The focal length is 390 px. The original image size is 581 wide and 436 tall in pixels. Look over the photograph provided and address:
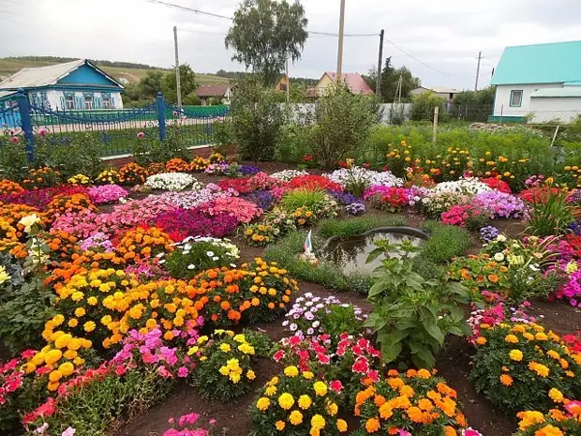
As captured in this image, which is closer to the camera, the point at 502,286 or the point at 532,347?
the point at 532,347

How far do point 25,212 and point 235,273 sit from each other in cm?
405

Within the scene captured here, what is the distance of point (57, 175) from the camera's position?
7.94 metres

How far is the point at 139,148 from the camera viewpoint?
32.9 ft

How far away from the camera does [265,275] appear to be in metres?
3.73

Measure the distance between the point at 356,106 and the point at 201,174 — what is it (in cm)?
430

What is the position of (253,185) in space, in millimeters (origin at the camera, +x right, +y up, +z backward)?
(-794, 704, -8398)

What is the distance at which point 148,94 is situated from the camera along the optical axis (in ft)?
151

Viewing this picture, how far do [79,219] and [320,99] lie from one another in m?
6.67

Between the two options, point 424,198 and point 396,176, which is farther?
point 396,176

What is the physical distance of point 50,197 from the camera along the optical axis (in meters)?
6.78

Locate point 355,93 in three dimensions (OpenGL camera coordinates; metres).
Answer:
(1.75, 3.34, -10.50)

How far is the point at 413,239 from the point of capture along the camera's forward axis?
594 cm

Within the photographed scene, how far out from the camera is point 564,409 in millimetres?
2342

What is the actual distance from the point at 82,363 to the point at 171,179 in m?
6.36

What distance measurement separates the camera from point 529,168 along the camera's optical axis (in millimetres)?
8023

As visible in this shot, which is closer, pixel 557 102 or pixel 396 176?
pixel 396 176

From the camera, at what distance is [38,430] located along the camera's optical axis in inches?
87.3

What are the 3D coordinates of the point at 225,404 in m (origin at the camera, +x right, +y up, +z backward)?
(-0.44, -1.25, -2.62)

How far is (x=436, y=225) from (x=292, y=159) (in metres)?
6.26

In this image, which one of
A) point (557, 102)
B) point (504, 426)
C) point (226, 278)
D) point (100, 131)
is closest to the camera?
point (504, 426)

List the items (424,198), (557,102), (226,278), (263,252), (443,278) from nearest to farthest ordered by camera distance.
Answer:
(443,278)
(226,278)
(263,252)
(424,198)
(557,102)

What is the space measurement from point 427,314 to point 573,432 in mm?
952
